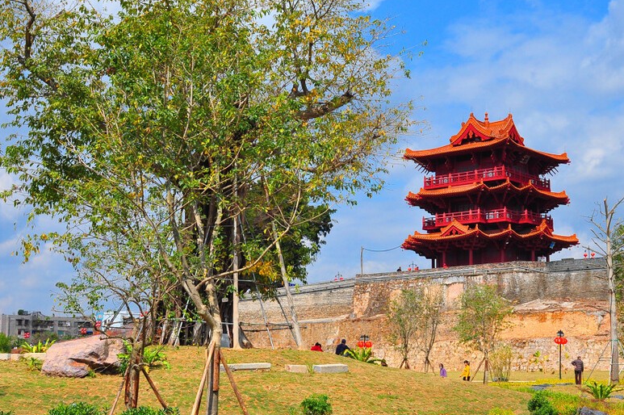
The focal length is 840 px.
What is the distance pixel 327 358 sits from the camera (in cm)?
2458

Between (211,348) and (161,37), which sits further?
(161,37)

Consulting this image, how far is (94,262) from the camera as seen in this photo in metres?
14.9

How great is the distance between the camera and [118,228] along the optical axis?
14841mm

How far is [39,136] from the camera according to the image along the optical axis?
1002 inches

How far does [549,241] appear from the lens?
2075 inches

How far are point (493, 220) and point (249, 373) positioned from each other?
32.6 m

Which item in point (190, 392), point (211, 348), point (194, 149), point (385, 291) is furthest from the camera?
point (385, 291)

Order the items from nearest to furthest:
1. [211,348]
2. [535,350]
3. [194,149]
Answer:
[211,348], [194,149], [535,350]

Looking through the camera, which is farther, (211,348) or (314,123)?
(314,123)

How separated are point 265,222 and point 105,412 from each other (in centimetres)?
1175

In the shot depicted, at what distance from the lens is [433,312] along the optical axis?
41425mm

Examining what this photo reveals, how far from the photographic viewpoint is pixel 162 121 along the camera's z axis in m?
14.1

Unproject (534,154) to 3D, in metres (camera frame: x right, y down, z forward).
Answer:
(14.31, -3.41, 53.10)

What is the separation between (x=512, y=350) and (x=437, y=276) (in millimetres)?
7723

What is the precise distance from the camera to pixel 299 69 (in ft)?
81.8

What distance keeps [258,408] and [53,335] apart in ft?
51.8

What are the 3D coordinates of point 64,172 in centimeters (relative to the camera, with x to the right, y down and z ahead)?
(-733, -103, 2564)

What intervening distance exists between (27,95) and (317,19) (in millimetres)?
8726

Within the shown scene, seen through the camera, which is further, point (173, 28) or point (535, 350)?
point (535, 350)

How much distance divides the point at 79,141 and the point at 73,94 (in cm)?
132

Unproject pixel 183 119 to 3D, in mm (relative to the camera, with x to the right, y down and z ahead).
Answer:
(-2158, -1476, 14463)

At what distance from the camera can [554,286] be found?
1855 inches
